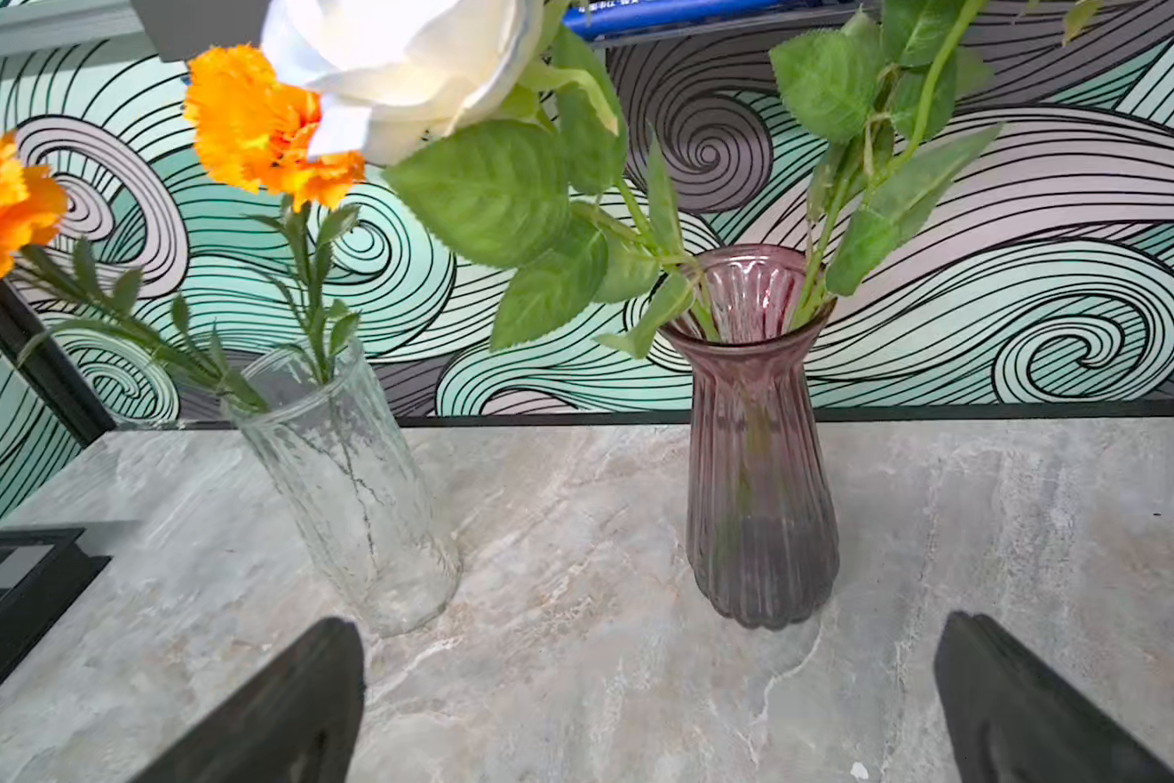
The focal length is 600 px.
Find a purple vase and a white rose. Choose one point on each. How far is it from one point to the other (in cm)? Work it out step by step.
Purple vase: pixel (761, 510), depth: about 34.4 cm
White rose: pixel (406, 7), depth: about 13.7 cm
Offset in the image plane: about 21.3 cm
Depth offset = 34.4 - 13.7 = 20.7 cm
Distance = sqrt(offset in the image plane^2 + depth offset^2) = sqrt(21.3^2 + 20.7^2) = 29.7 cm
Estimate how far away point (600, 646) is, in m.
0.39
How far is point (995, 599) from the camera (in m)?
0.38
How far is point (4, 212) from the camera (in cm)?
19.5
